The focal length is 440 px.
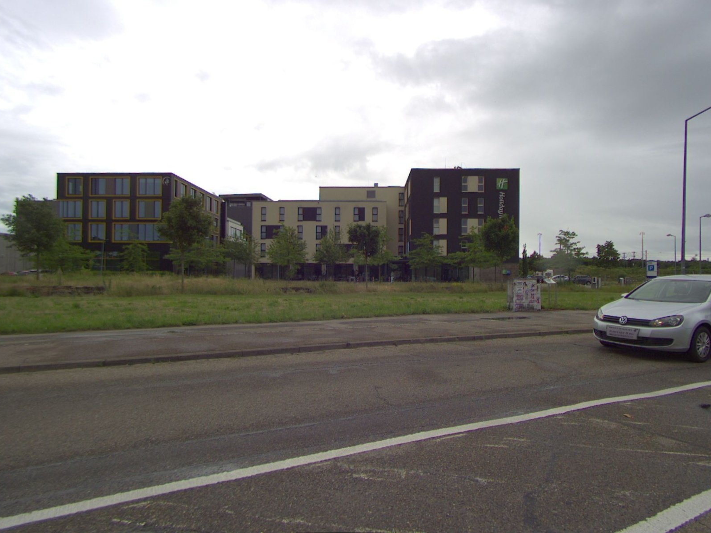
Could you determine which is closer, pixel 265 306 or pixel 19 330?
pixel 19 330

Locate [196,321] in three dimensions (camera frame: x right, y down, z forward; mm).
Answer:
(-3743, 1239, 10212)

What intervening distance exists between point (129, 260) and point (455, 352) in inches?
2410

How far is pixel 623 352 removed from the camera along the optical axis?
7.82 m

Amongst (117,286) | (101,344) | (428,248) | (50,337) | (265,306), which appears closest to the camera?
(101,344)

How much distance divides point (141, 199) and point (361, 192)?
35.8 meters

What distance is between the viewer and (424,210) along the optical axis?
64.6 meters

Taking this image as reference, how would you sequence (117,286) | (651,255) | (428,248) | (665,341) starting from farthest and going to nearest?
(428,248) → (651,255) → (117,286) → (665,341)

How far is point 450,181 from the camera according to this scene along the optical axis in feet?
212

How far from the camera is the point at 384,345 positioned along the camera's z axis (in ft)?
25.6

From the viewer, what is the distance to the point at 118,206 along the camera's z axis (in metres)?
66.0

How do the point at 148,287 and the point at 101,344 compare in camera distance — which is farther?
the point at 148,287

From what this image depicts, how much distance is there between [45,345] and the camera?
683cm

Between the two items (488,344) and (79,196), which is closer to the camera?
(488,344)

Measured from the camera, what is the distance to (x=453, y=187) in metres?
64.6

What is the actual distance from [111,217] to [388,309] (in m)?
65.7

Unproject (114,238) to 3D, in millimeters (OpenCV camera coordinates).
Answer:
(-36920, -4180, 66131)

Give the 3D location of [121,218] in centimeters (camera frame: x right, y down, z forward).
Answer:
(-3571, -710, 6598)

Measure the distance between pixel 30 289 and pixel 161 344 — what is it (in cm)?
1729

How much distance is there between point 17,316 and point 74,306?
2574mm

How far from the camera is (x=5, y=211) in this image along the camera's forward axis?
30.5 m

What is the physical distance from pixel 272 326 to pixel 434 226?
57.5 m

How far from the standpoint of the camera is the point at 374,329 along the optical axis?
9121 mm
